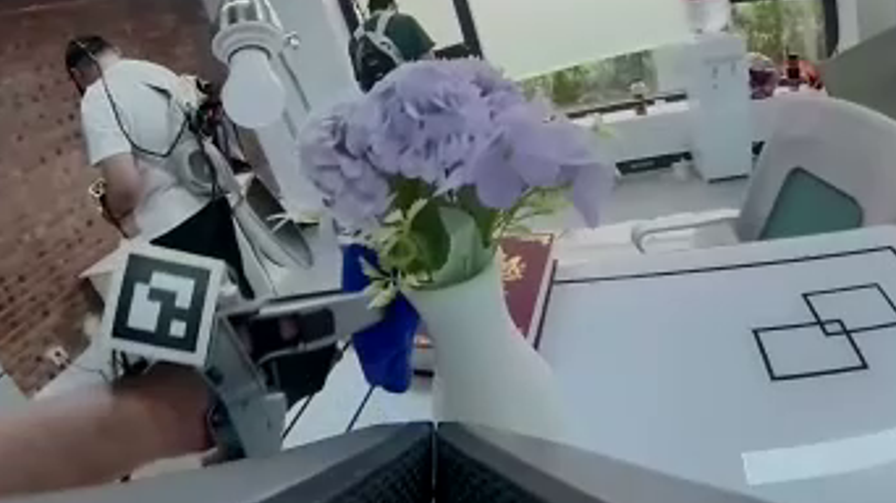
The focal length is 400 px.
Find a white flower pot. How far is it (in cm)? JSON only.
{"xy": [491, 375], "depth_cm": 22.0}
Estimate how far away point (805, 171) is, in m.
0.662
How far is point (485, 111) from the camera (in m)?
0.144
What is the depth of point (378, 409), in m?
0.404
